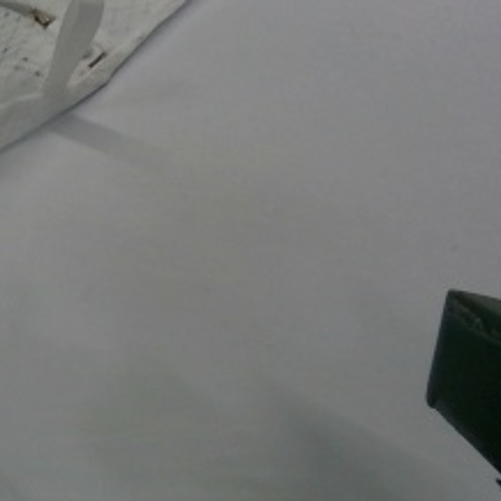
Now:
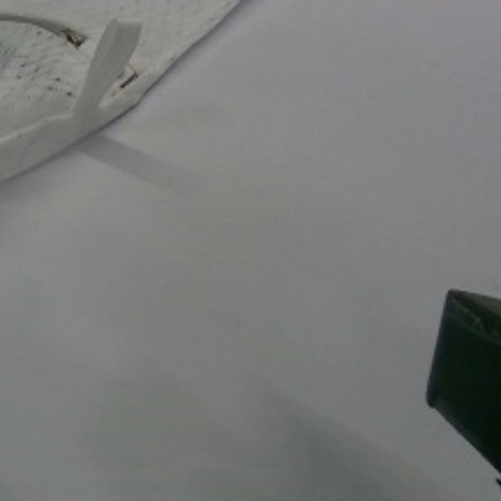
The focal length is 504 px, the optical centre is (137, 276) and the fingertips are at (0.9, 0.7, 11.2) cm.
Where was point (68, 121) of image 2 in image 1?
[37, 100]
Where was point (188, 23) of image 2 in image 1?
[156, 2]
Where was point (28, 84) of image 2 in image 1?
out of view
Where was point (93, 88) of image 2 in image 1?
[60, 67]
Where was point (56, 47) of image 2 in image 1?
[24, 28]
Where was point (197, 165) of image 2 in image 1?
[167, 141]
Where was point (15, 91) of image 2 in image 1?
out of view
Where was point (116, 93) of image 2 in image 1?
[85, 72]
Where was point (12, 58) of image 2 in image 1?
out of view
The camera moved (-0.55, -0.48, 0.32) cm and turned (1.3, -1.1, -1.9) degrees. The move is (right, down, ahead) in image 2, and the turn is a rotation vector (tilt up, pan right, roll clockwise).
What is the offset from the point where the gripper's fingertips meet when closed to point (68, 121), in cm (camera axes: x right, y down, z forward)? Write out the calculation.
In image 1: (37, 100)
Lens distortion: small
With the camera's turn undone = (37, 100) rotated by (-1.3, 1.1, 1.9) degrees = (53, 110)
Disparity in x = 53 - 68 = -15 px
Pixels from centre = 53 - 137 = -84 px
Depth = (focal length * move right - pixels from centre * move ahead) / disparity = (504 * (-0.55) - (-84) * 0.32) / (-15) = (-277.2 - (-26.88)) / (-15) = -250.32 / (-15) = 16.7 cm
Right of the camera = (x - centre x) * depth / focal length = (68 - 137) * 16.7 / 504 = -2.3 cm
Down from the camera = (y - centre y) * depth / focal length = (121 - 276) * 16.7 / 504 = -5.1 cm
From the fingertips = (right, down, depth) - fingertips = (-2.3, -5.1, 16.7) - (0.9, 0.7, 11.2) = (-3.2, -5.8, 5.5) cm
Between the fingers? no
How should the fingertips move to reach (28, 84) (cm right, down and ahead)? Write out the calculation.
In image 1: out of view, so can't triangulate
Estimated depth ≈ 17.8 cm
Right of the camera = (x - centre x) * depth / focal length = (28 - 137) * 17.8 / 504 = -3.8 cm
Down from the camera = (y - centre y) * depth / focal length = (84 - 276) * 17.8 / 504 = -6.8 cm
From the fingertips = (right, down, depth) - fingertips = (-3.8, -6.8, 17.8) - (0.9, 0.7, 11.2) = (-4.7, -7.5, 6.6) cm
Between the fingers? no
